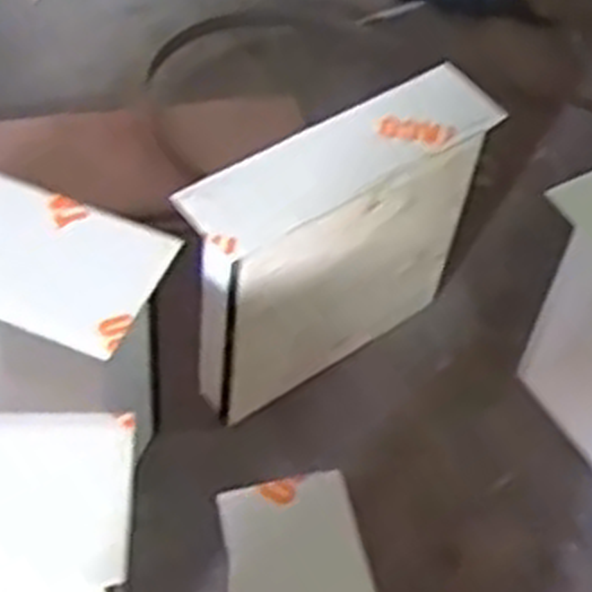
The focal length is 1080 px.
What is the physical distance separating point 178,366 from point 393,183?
470 millimetres

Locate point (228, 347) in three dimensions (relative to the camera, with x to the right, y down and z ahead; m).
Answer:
(-0.104, 0.079, 1.689)

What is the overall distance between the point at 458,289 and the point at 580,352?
333 millimetres

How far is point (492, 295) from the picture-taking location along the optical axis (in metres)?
2.078

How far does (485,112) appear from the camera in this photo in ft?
5.360

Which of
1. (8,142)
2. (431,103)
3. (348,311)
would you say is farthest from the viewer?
(8,142)

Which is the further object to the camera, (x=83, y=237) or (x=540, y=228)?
(x=540, y=228)

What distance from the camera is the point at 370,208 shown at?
157.7cm

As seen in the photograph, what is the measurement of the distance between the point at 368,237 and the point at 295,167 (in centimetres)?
18.9

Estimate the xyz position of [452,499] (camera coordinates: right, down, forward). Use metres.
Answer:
(0.259, 0.334, 1.789)

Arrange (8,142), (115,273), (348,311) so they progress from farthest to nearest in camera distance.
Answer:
1. (8,142)
2. (348,311)
3. (115,273)

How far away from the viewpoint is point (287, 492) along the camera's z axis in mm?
1217

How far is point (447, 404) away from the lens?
1.893 m

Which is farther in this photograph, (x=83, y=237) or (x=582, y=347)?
(x=582, y=347)

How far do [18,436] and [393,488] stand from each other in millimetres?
753

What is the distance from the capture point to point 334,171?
5.017 feet

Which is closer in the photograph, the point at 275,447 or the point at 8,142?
the point at 275,447

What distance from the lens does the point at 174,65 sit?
2.457 meters

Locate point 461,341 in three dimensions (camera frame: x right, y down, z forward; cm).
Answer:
(30.3, 8.3, 196.7)

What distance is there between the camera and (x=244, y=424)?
6.103 feet

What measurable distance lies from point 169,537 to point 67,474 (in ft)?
1.972

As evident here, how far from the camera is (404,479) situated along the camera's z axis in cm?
181.2

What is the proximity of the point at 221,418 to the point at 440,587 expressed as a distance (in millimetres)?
454
